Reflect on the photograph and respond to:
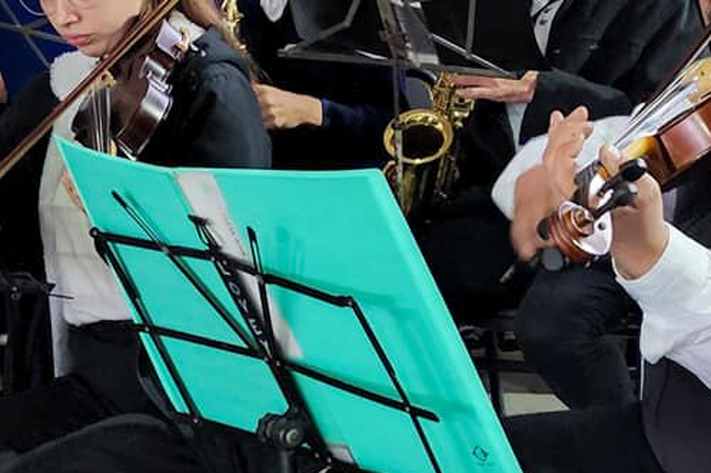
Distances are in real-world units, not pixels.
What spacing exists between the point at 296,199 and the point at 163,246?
0.24 m

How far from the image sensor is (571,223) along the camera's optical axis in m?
1.52

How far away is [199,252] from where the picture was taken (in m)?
1.68

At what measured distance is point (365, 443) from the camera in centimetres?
176

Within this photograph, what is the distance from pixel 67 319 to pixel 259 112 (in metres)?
0.42

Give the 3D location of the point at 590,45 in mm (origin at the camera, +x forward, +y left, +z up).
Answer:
(2995, -449, 367)

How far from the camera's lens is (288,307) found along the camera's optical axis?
1691 mm

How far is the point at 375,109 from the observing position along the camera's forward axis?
3.16 metres

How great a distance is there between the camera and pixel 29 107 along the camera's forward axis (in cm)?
258

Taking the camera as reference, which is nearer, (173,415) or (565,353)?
(173,415)

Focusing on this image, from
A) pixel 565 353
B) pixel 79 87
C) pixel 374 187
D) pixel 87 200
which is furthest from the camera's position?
pixel 565 353

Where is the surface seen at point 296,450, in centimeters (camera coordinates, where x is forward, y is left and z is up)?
(182, 7, -25)

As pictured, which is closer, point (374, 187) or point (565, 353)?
point (374, 187)

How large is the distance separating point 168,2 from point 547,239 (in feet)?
2.72

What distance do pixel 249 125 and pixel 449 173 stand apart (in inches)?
41.1

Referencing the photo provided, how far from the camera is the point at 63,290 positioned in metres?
2.36

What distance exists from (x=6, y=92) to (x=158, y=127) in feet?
3.61

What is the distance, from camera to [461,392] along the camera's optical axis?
157 centimetres

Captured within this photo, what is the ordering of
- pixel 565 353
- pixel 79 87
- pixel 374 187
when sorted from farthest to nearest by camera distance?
pixel 565 353 → pixel 79 87 → pixel 374 187

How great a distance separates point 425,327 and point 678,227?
0.49 m

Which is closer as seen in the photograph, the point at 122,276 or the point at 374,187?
the point at 374,187

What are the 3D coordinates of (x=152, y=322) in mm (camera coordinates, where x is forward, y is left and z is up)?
(1909, 243, -103)

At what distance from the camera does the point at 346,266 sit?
1566 millimetres
